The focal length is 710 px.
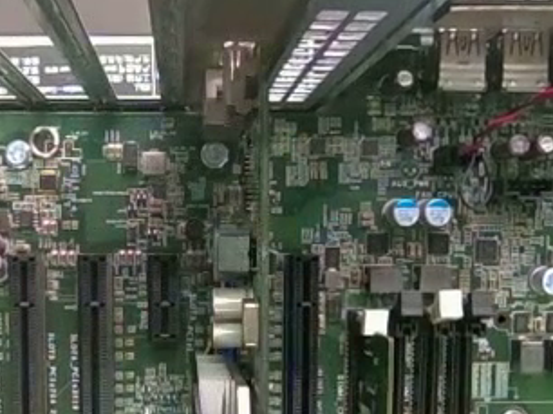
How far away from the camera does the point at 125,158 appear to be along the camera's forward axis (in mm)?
212

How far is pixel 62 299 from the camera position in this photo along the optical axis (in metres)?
0.206

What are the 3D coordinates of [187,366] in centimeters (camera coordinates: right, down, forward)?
(-2.7, 4.8, 21.0)

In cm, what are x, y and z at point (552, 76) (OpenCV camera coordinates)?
(7.7, -3.6, 21.5)

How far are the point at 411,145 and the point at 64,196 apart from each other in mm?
105

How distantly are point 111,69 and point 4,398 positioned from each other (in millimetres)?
103

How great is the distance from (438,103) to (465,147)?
19mm

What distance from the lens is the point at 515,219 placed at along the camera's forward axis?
0.226 meters

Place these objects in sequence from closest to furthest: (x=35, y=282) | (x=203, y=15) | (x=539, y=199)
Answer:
(x=203, y=15) → (x=35, y=282) → (x=539, y=199)

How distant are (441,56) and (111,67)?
0.305 ft

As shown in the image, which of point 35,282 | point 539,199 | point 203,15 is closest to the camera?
point 203,15

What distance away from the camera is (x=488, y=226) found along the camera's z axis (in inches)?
8.86

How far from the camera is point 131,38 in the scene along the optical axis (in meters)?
0.146

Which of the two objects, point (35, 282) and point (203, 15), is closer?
point (203, 15)

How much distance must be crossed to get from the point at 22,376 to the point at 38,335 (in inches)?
0.53

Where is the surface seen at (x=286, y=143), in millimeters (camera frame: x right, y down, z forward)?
(3, -19, 218)

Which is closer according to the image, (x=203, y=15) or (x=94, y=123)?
(x=203, y=15)

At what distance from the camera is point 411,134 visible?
0.720 ft

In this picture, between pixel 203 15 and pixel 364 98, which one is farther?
pixel 364 98

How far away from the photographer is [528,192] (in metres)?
0.218

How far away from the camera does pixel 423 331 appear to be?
0.218 meters

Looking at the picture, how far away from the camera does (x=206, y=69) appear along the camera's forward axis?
6.37 inches

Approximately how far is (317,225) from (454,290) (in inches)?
1.72
